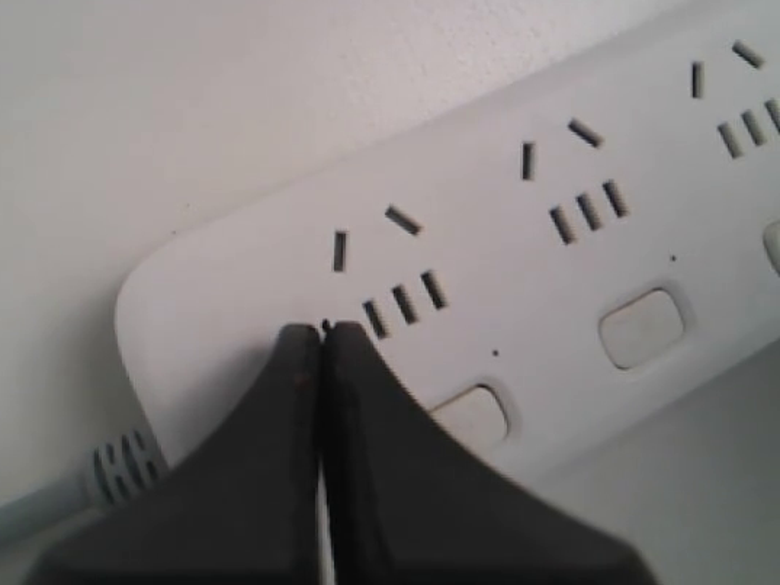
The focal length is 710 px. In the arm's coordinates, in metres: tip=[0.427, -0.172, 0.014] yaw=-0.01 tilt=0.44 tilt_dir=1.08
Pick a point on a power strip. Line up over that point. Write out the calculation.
Power strip: pixel (549, 256)
Going straight down, the gripper lands at: (282, 365)
Offset right in the image ~ 0.049 m
Offset up in the image ~ 0.024 m
Image right, in the arm's axes = (cos(yaw), sin(yaw)) = (cos(-0.01), sin(-0.01)) = (1.000, -0.010)
Image up, in the arm's axes = (-sin(yaw), cos(yaw)) = (0.010, 1.000)
Move = offset right * image right + offset up * image up = 0.049 * (1.000, -0.010) + 0.024 * (0.010, 1.000) = (0.049, 0.024) m
New position = tip + move = (0.427, -0.172) + (0.049, 0.024) = (0.476, -0.148) m
Length of the move = sqrt(0.049**2 + 0.024**2) = 0.055 m
Already lined up (within 0.02 m)? 0.055 >= 0.02, so no
